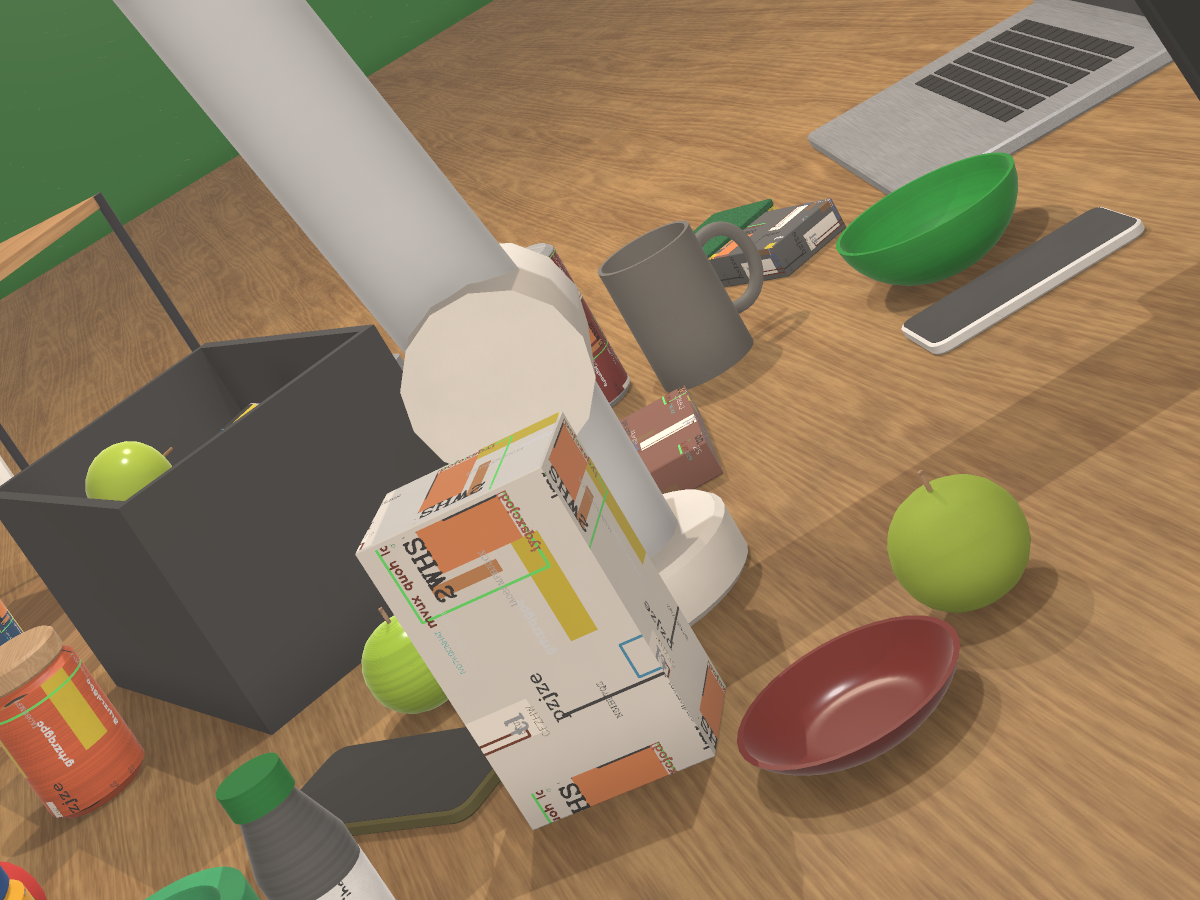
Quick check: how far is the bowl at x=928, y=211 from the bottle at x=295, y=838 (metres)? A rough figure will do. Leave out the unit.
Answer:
0.8
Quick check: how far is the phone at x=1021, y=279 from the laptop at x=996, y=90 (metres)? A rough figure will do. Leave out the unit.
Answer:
0.4
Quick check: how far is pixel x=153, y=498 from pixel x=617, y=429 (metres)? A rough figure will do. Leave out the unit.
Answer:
0.3
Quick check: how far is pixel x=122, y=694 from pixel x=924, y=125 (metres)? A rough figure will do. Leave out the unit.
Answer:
0.8
